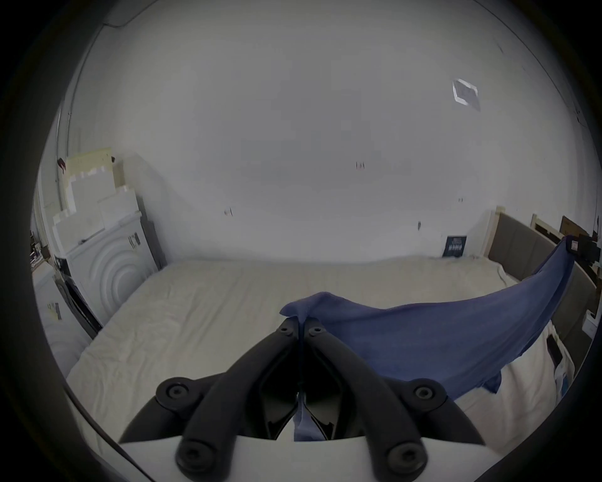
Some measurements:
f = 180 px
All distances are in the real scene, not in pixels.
The direct distance between point (387, 283) and point (251, 317) works out to 0.545 meters.
Point (251, 317) sits 0.552 meters from the camera.
The range from the camera to point (421, 171) is 0.676 meters.
